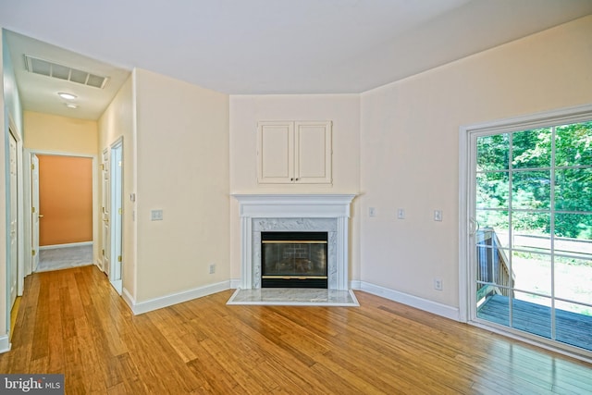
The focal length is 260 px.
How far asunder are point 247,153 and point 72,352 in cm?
267

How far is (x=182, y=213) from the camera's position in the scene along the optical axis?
3186mm

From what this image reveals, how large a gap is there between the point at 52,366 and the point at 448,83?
4.38 m

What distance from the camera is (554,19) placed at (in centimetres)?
201

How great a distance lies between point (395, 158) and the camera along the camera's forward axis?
126 inches

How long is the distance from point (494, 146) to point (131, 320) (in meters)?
4.12

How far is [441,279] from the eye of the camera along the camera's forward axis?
2.81 metres

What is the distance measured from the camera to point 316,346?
2229 mm

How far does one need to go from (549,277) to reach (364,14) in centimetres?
271

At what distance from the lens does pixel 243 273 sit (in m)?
3.54

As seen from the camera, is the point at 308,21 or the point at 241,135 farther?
the point at 241,135

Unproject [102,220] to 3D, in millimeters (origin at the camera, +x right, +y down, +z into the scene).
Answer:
(-3422, 408, 4512)

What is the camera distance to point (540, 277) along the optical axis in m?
2.29

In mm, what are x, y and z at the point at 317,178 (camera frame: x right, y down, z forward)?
(301, -269, 3537)

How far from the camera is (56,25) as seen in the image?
2.11 meters

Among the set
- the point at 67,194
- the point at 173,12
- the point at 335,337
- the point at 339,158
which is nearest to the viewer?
the point at 173,12

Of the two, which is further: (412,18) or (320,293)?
(320,293)

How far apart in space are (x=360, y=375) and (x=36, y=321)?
326 centimetres

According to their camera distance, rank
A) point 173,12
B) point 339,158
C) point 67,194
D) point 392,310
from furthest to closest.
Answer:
point 67,194 > point 339,158 > point 392,310 > point 173,12

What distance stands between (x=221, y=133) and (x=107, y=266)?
2891 millimetres

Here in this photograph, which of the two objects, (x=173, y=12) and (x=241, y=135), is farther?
(x=241, y=135)

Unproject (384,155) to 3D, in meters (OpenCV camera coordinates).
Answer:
(1.14, -0.54, 3.30)

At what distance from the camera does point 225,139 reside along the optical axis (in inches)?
139
